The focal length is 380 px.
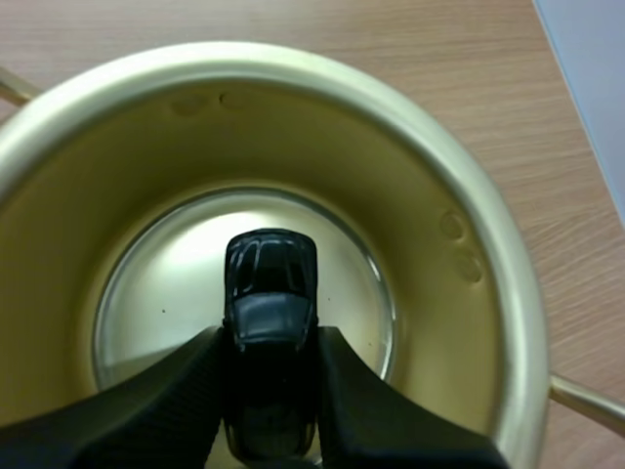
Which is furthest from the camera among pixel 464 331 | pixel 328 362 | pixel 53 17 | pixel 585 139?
pixel 585 139

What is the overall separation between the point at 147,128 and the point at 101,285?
0.238ft

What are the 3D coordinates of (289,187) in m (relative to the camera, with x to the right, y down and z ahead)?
(-0.011, -0.022, 0.165)

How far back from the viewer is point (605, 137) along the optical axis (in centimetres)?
21.5

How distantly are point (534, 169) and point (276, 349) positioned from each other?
179 millimetres

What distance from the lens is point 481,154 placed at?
0.659 feet

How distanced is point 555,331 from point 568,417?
39 millimetres

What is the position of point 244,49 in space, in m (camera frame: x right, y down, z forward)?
(-0.020, -0.054, 0.107)

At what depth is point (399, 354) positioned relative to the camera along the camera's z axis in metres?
0.160

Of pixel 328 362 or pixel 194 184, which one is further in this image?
pixel 194 184

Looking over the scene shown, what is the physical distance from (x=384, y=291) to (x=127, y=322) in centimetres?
10.7

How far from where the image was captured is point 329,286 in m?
0.167

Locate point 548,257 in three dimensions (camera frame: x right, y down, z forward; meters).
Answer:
(0.120, 0.010, 0.194)

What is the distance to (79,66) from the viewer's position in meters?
0.175

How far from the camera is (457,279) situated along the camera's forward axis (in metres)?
0.123

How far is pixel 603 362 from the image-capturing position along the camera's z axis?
0.610 ft

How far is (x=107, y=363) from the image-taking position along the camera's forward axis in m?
0.146

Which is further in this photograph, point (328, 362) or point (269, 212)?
point (269, 212)

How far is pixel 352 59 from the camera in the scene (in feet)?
0.660

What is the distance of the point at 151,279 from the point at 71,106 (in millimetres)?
80

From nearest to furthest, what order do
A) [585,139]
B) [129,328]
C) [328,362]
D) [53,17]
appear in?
[328,362] < [129,328] < [53,17] < [585,139]

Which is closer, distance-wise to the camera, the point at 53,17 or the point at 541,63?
the point at 53,17

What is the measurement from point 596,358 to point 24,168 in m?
0.242
